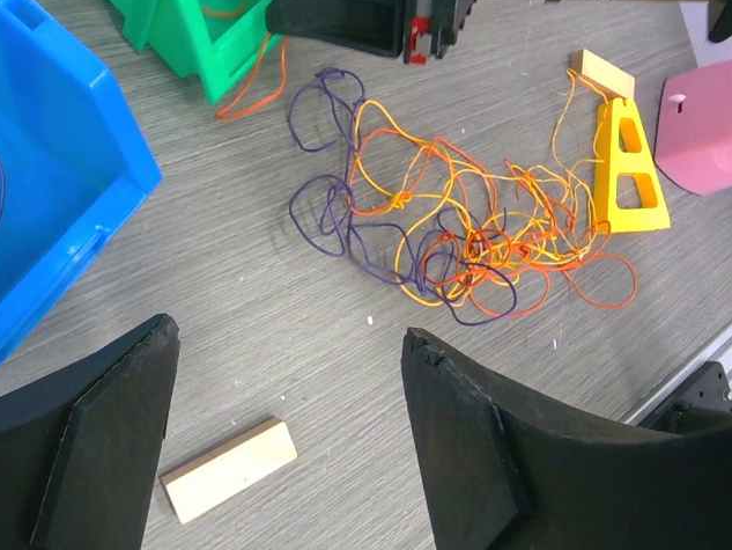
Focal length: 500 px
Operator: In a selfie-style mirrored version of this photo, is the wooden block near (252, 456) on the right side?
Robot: yes
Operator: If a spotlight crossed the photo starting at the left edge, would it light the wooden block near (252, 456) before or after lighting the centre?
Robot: before
